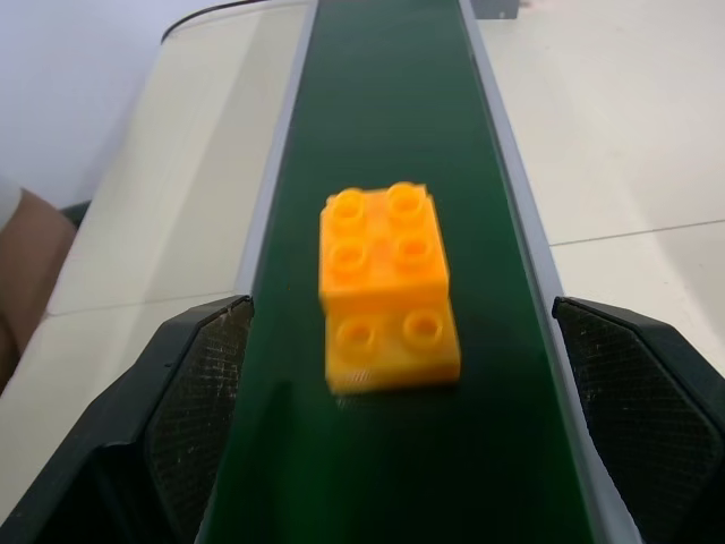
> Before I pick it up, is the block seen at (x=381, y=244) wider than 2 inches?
no
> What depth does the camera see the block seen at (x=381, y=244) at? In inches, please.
about 4.3 inches
